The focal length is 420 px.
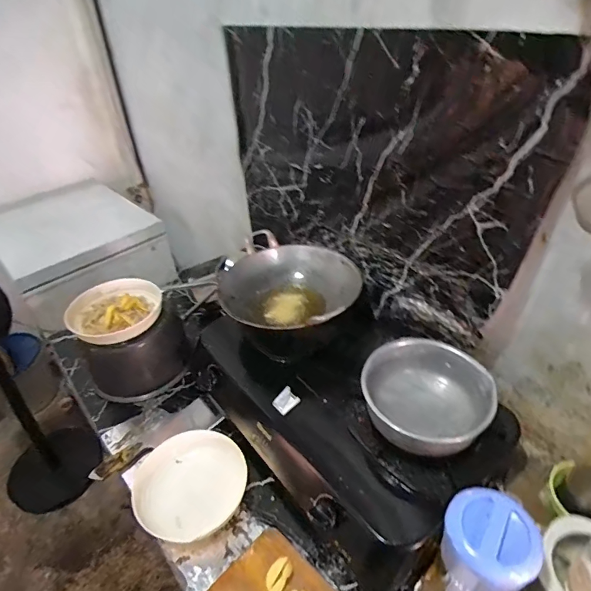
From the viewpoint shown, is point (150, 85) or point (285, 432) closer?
point (285, 432)

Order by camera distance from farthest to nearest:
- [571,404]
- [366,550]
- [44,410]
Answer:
1. [44,410]
2. [571,404]
3. [366,550]

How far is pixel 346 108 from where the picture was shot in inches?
29.48

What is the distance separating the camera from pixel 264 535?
651 mm

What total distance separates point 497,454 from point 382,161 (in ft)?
1.693

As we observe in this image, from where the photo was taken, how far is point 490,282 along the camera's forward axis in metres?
0.662

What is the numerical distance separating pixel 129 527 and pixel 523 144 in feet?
5.039

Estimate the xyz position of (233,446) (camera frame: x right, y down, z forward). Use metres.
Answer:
(-0.113, 0.274, 0.761)

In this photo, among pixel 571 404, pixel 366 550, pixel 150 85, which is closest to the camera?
pixel 366 550

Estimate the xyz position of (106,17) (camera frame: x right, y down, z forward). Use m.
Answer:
(-0.574, -0.841, 1.257)

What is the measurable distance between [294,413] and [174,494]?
9.62 inches

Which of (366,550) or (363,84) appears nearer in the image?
(366,550)

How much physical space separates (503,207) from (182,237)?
1210 mm

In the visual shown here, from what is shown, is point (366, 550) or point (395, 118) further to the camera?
point (395, 118)

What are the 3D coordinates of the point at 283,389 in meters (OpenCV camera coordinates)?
(-0.022, 0.169, 0.751)

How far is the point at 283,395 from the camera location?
2.436ft

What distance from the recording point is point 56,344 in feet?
3.322

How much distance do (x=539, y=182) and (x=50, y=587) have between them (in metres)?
1.611

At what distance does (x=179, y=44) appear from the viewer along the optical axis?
1258 millimetres

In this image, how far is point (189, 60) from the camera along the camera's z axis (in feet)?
4.258

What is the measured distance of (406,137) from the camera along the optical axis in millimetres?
679

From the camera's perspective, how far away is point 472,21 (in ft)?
1.745

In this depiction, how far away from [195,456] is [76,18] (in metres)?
1.466
